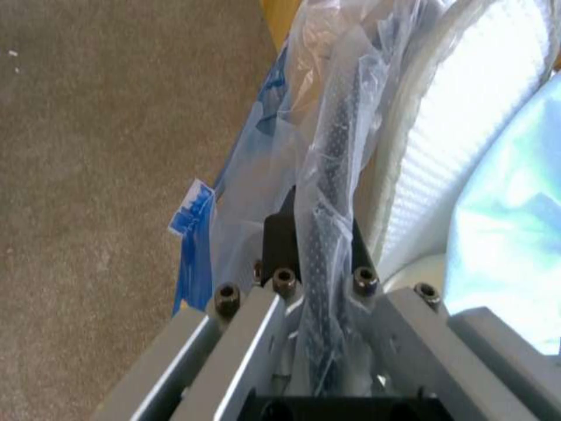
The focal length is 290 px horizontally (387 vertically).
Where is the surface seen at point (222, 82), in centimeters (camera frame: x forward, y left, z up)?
(58.5, 11.7, 20.0)

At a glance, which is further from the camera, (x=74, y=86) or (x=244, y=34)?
(x=244, y=34)

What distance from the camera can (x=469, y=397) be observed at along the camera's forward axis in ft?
0.193

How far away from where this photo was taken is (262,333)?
7.7 centimetres

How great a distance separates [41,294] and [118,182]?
16.1 cm

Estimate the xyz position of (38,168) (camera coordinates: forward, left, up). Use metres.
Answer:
(0.445, 0.381, 0.053)

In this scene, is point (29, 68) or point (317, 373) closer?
point (317, 373)

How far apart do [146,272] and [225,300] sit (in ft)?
1.338

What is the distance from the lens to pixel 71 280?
418 millimetres

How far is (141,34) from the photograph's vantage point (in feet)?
1.848

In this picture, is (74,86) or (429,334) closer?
(429,334)

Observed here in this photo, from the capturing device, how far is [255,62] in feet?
2.035

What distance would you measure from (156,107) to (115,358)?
329 mm

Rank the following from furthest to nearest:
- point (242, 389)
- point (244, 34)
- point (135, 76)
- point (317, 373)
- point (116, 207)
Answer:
1. point (244, 34)
2. point (135, 76)
3. point (116, 207)
4. point (317, 373)
5. point (242, 389)

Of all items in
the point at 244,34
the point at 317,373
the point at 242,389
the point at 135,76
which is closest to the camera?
the point at 242,389

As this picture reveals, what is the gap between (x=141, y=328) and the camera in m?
0.427

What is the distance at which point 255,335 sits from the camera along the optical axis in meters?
0.075

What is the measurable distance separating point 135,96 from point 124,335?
319 millimetres

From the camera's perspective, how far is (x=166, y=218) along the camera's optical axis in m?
0.480

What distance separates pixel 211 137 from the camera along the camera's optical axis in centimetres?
54.4

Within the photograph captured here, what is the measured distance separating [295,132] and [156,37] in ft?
1.797

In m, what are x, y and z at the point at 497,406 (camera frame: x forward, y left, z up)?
(0.057, -0.044, -0.030)

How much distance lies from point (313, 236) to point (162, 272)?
16.05 inches
